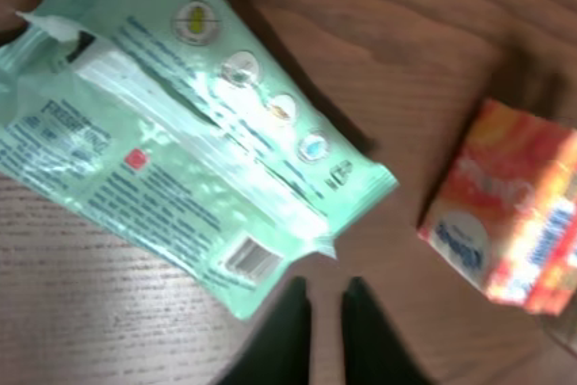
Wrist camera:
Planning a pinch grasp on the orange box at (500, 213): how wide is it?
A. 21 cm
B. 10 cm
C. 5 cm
C.
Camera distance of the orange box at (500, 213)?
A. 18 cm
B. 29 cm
A.
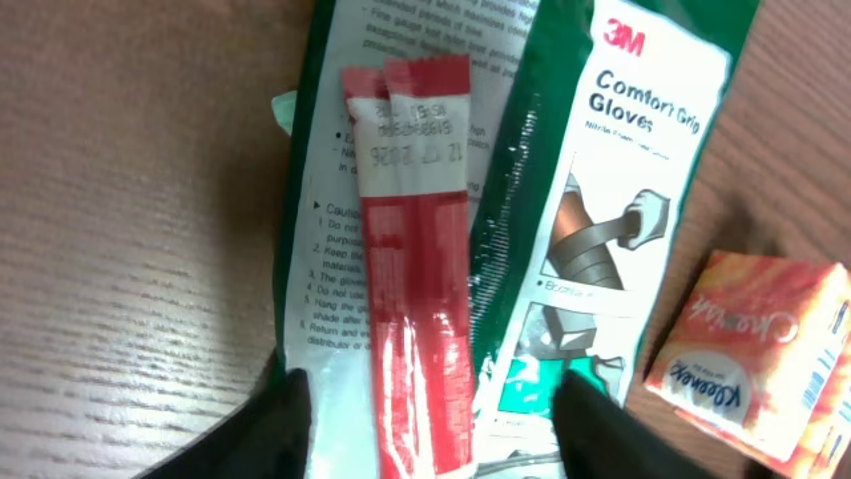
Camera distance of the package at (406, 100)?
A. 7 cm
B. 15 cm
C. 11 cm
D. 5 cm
C.
